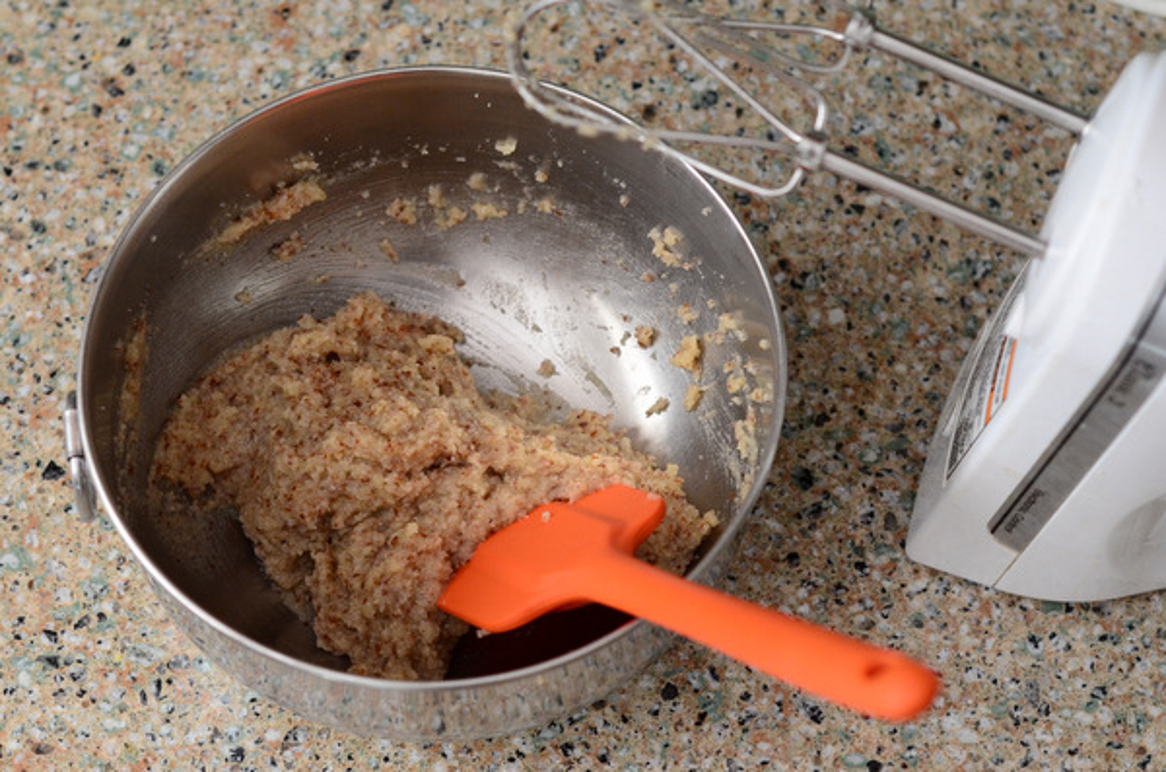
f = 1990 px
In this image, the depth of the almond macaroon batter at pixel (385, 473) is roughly 68.0 cm.
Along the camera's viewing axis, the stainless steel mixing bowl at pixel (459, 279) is 75.5 cm out.
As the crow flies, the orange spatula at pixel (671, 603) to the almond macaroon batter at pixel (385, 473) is 13.2 cm.
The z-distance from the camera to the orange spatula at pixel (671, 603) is 59.5 cm.
